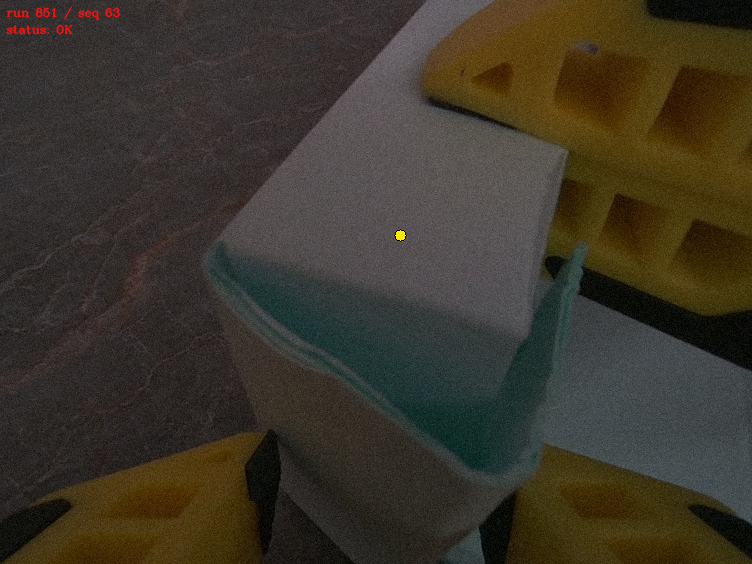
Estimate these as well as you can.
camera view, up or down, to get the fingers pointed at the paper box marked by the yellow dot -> Up.
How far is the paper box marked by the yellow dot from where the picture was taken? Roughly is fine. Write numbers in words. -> Six centimetres.
